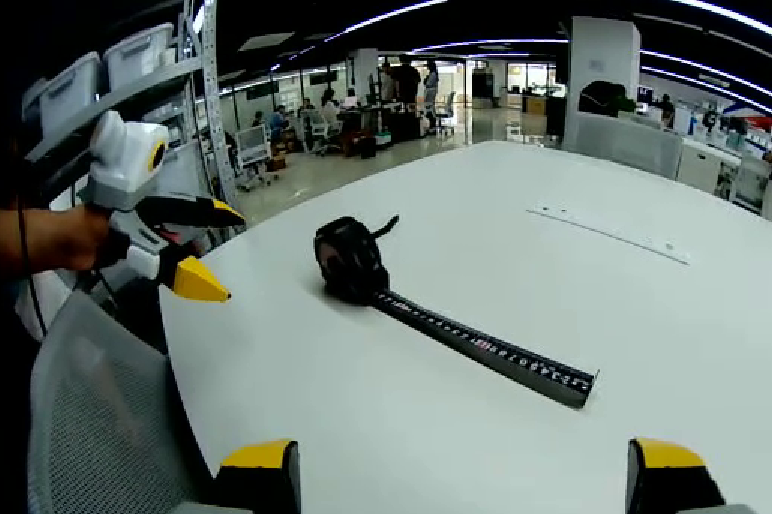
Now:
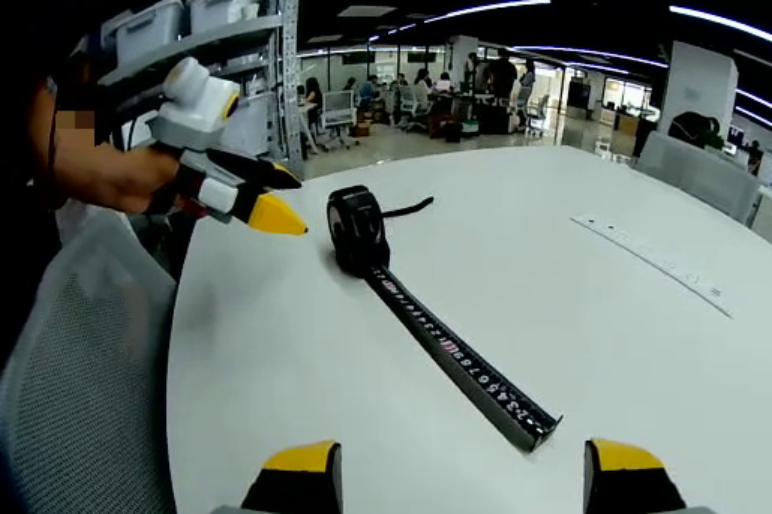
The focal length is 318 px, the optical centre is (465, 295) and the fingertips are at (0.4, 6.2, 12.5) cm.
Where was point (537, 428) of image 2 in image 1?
[582, 385]
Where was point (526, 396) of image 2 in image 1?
[563, 364]
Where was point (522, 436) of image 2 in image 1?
[571, 396]
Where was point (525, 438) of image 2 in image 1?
[575, 396]
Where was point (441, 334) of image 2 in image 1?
[470, 336]
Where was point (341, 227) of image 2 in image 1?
[338, 260]
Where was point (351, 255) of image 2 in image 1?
[352, 286]
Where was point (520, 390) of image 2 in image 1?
[556, 361]
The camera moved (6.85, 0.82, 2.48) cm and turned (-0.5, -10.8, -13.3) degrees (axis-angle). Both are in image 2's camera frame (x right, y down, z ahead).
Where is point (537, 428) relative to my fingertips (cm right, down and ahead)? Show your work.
In image 1: (582, 385)
Lens distortion: small
Without the rotation = (582, 385) rotated by (0.5, 10.8, 13.3) degrees = (628, 424)
Disparity in x = 628 - 537 = 91 px
Pixels from centre = 628 - 465 = 163 px
Depth = (focal length × move right - pixels from centre × move ahead) / disparity = (318 × 6.85 - 163 × 2.48) / 91 = (2178.3 - 404.24) / 91 = 1774.06 / 91 = 19.5 cm
Right of the camera ≈ 4.9 cm
Down from the camera ≈ 8.9 cm
Offset = (right, down, depth) - fingertips = (4.9, 8.9, 19.5) - (0.4, 6.2, 12.5) = (4.5, 2.7, 7.0) cm
Would the fingertips close on that exact spot? no
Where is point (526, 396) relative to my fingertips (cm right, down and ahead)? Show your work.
In image 1: (563, 364)
Lens distortion: small
Without the rotation = (563, 364) rotated by (0.5, 10.8, 13.3) degrees = (612, 396)
Disparity in x = 612 - 526 = 86 px
Pixels from centre = 612 - 465 = 147 px
Depth = (focal length × move right - pixels from centre × move ahead) / disparity = (318 × 6.85 - 147 × 2.48) / 86 = (2178.3 - 364.56) / 86 = 1813.74 / 86 = 21.1 cm
Right of the camera ≈ 4.3 cm
Down from the camera ≈ 7.1 cm
Offset = (right, down, depth) - fingertips = (4.3, 7.1, 21.1) - (0.4, 6.2, 12.5) = (3.9, 0.9, 8.6) cm
Would the fingertips close on that exact spot? no
